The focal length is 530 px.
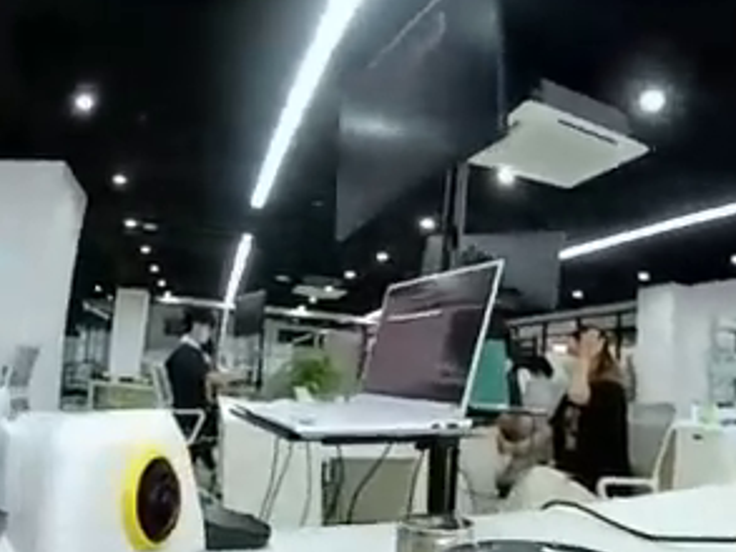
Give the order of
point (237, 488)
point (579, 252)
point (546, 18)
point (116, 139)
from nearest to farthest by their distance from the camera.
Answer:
point (237, 488) → point (546, 18) → point (116, 139) → point (579, 252)

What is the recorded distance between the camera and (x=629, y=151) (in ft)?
10.120

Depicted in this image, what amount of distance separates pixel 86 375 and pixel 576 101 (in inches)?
219.78

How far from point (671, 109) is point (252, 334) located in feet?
12.238

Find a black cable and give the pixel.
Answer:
[734, 538]

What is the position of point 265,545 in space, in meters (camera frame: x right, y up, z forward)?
(-0.118, -0.258, 0.478)

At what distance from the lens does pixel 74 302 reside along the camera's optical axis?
533.6 centimetres

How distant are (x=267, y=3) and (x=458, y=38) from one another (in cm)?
248.6

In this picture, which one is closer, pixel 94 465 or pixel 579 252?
pixel 94 465

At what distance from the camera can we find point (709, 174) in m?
3.701

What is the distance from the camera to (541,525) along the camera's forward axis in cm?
57.8

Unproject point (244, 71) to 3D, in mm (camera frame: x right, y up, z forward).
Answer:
(-917, 1405, 3427)

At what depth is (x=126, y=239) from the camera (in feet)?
19.861

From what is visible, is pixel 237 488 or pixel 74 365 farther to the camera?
pixel 74 365

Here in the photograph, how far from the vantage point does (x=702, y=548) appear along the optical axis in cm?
43.7

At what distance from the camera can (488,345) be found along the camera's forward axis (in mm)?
1960

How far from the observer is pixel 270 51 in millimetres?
3208

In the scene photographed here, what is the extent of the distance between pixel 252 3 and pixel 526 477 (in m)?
2.887
